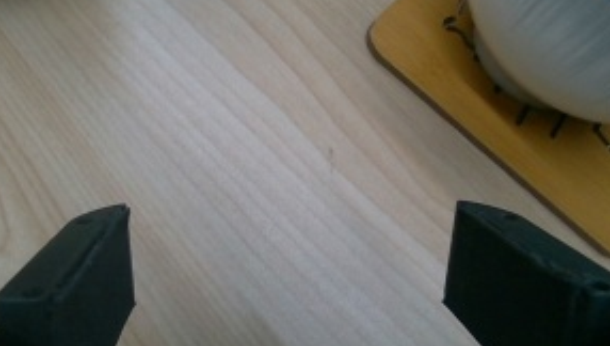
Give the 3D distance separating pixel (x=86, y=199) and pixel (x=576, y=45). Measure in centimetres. Approximately 15.8 centimetres.
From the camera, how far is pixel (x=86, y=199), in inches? Approximately 5.2 inches.
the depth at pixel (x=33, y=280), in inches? Approximately 2.5 inches.
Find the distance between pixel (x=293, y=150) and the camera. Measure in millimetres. Approximately 164 millimetres.
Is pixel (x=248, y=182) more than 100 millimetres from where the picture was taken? Yes.
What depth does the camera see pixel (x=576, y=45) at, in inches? Approximately 6.1 inches.
